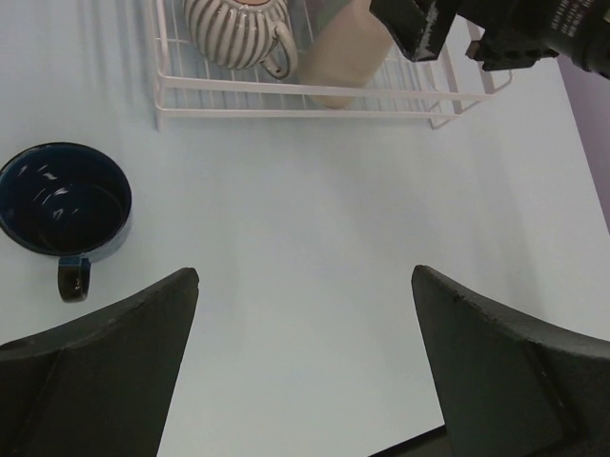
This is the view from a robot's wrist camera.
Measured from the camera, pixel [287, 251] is 42.6 cm away.
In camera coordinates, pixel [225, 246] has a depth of 39.9 cm.
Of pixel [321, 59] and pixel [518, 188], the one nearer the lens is pixel [321, 59].
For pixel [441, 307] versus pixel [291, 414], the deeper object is pixel [291, 414].
